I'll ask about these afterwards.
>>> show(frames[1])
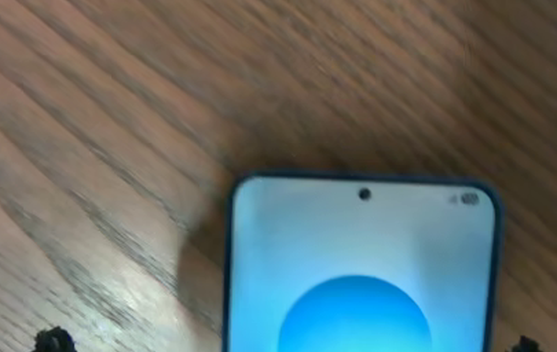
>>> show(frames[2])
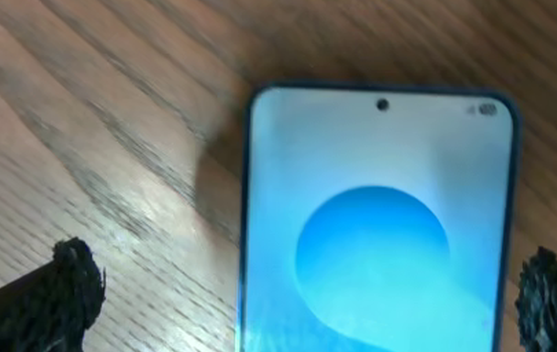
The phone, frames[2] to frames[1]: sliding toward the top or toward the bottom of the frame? toward the bottom
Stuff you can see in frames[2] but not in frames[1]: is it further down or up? down
